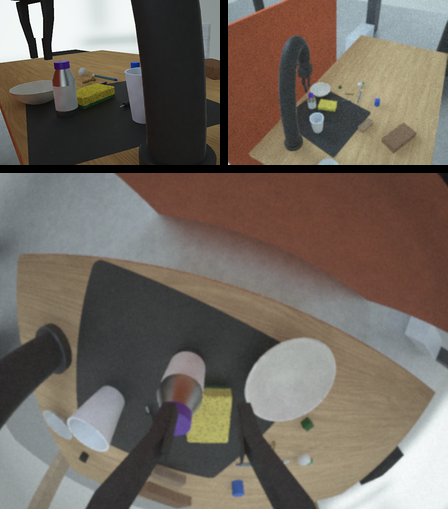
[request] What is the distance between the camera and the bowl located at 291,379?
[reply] 24.4 centimetres
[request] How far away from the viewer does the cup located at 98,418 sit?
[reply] 17.5 centimetres
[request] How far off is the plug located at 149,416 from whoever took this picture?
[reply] 25.1 centimetres
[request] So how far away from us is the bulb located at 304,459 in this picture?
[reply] 30.8 centimetres
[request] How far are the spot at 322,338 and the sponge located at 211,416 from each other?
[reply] 19.3 centimetres
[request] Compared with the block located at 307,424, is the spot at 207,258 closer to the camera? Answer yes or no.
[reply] no
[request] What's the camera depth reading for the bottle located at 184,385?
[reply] 14.8 centimetres
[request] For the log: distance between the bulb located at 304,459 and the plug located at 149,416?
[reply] 34.3 centimetres
